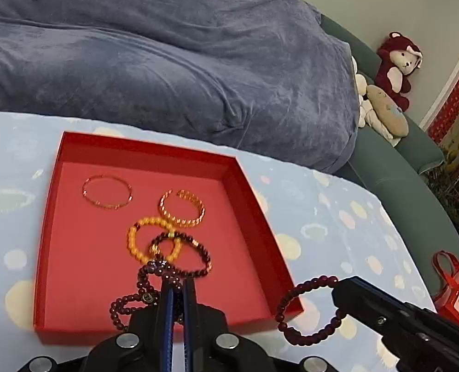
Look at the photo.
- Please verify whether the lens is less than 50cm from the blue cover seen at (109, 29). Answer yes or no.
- no
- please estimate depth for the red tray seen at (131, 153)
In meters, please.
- Estimated at 0.35m.
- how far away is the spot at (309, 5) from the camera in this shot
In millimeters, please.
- About 1469mm.
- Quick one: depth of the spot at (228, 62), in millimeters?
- About 1163mm.
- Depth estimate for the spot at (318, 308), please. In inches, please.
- Estimated at 13in.
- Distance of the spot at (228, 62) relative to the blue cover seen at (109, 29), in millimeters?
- 521mm or so.
